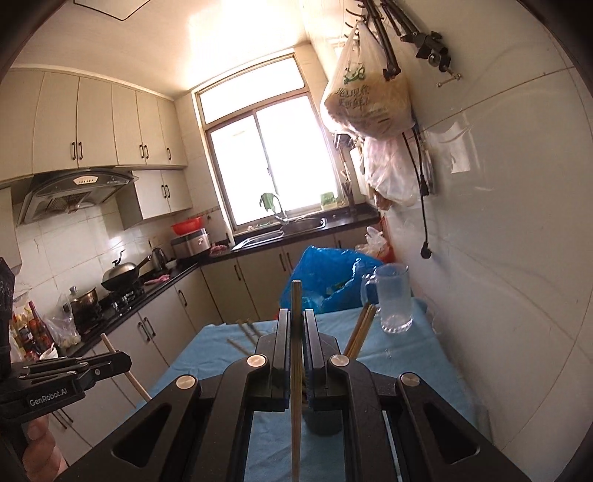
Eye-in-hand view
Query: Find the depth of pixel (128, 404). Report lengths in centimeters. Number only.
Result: 76.7
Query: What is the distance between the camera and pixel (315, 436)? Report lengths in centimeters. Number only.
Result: 28.4
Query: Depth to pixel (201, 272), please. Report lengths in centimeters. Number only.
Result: 177.7
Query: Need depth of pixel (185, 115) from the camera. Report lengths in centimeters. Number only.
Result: 191.3
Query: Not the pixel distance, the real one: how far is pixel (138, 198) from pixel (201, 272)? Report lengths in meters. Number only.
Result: 0.814
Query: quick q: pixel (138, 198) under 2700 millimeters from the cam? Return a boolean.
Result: True
